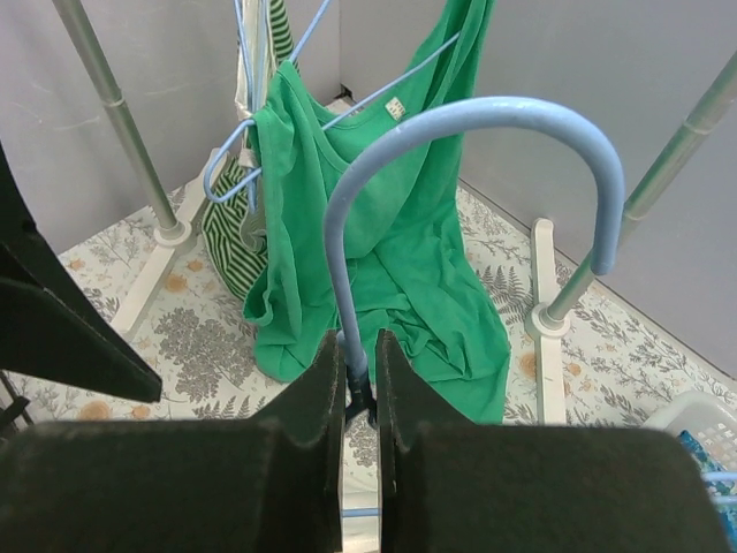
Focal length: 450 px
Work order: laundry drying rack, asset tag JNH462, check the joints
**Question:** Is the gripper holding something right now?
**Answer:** Yes, it is gripping a curved blue hook.

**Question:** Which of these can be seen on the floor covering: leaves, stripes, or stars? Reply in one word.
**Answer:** Leaves

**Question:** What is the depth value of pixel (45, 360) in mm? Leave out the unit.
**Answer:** 171

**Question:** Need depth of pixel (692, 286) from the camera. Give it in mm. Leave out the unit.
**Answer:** 620

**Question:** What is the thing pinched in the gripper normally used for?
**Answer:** Hanging clothes

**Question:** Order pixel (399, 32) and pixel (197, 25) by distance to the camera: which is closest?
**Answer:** pixel (197, 25)

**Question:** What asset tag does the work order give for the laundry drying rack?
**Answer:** JNH462

